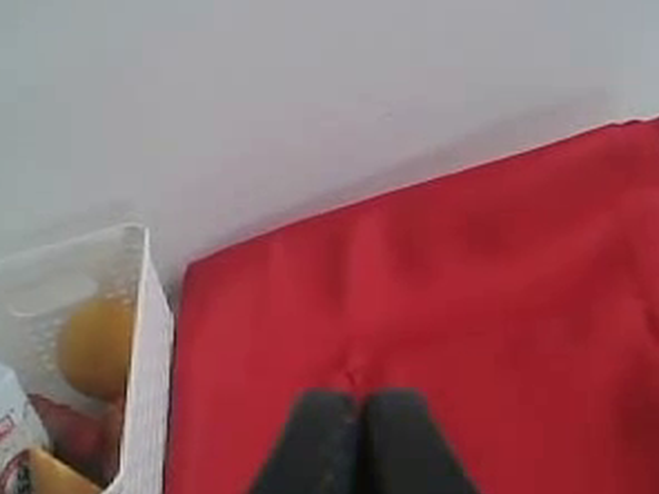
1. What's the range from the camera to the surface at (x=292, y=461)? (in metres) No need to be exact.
Somewhere near 0.10 metres.
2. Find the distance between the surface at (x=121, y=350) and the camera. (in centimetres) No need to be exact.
Around 63 centimetres.
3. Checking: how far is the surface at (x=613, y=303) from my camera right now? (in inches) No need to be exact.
Roughly 23 inches.
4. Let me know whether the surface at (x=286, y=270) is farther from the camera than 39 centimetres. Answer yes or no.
yes
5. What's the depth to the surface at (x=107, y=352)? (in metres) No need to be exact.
The surface at (x=107, y=352) sits about 0.64 metres away.
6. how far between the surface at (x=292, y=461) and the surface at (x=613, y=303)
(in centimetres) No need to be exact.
Approximately 51 centimetres.
